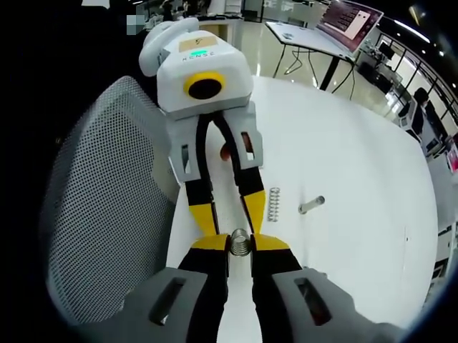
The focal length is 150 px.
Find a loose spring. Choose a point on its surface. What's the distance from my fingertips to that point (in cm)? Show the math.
Where the fingertips would meet: pixel (239, 238), depth ≈ 12.5 cm
Loose spring: pixel (272, 204), depth ≈ 22.5 cm
Ahead = object depth - fingertip depth = 22.5 - 12.5 = 10.0 cm
Right of the fingertips ≈ 5.4 cm
Down from the fingertips ≈ -0.7 cm
Distance = √(ahead² + right² + down²) = √(10.0² + 5.4² + (-0.7)²) = 11.4 cm
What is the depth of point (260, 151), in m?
0.136
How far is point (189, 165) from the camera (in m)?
0.133
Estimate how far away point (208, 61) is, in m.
0.070
